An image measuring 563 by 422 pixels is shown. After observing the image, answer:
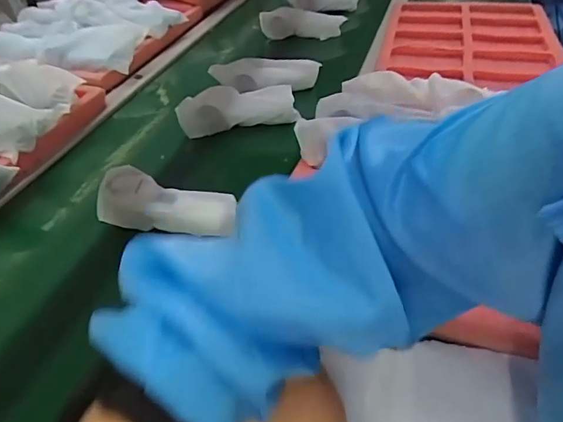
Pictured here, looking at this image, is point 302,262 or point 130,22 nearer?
point 302,262

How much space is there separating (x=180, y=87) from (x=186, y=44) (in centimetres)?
10.2

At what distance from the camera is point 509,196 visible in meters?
0.23

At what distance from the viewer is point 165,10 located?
0.98 metres

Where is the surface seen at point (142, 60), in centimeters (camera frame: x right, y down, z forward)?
(-29.8, -32.5, 98.6)

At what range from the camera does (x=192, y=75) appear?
1080 mm

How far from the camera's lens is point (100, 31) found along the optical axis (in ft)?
2.94

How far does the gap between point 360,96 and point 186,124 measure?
0.897ft

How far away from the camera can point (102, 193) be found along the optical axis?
55.6cm

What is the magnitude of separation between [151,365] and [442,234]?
6.74 inches

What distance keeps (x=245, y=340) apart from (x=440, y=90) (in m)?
0.52

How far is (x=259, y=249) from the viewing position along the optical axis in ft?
0.88

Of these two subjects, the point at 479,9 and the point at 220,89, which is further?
the point at 479,9

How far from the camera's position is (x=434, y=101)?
0.63 metres

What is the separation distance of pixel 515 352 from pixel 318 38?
801 millimetres

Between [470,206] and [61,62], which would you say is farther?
[61,62]

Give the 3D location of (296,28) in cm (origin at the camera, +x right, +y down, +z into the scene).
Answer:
(3.3, -40.5, 99.6)

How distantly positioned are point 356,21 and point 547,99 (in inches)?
40.03

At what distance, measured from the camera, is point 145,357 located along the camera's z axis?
0.25 m

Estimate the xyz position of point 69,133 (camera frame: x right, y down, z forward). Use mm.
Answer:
(-347, -128, 759)

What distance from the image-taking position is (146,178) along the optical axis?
572 millimetres

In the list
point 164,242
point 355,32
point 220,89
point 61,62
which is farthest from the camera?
point 355,32

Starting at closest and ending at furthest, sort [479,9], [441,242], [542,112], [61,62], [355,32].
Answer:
[542,112] → [441,242] → [61,62] → [479,9] → [355,32]
